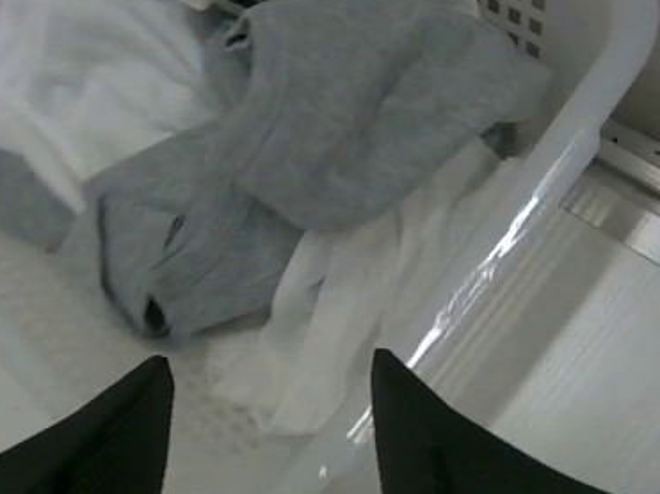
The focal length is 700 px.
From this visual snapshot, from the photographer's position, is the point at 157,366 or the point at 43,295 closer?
the point at 157,366

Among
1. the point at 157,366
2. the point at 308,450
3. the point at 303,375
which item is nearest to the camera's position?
the point at 157,366

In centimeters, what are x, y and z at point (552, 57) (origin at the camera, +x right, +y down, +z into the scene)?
(8.8, -7.5, 28.4)

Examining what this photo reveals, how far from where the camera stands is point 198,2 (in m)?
0.307

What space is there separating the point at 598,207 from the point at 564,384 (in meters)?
0.083

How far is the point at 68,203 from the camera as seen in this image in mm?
349

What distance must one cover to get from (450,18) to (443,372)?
157 mm

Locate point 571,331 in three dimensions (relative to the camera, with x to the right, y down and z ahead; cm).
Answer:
(10.8, 3.8, 31.7)

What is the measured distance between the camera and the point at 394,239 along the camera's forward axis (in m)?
0.294

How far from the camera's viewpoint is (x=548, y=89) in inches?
11.38

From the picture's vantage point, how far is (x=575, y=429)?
306mm

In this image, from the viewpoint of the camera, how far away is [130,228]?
1.093 ft

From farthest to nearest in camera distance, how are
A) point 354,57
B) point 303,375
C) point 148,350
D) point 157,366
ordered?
1. point 148,350
2. point 303,375
3. point 354,57
4. point 157,366

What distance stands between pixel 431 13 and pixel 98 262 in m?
0.189

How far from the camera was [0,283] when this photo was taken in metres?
0.319

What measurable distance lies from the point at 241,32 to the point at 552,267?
174 mm

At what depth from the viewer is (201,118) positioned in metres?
0.342

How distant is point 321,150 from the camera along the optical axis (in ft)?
0.856

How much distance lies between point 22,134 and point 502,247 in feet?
0.838

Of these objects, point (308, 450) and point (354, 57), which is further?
point (354, 57)

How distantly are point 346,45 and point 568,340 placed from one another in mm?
162

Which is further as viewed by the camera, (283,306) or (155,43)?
(155,43)

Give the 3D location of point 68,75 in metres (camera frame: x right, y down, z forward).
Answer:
(-0.134, -0.088, 0.354)
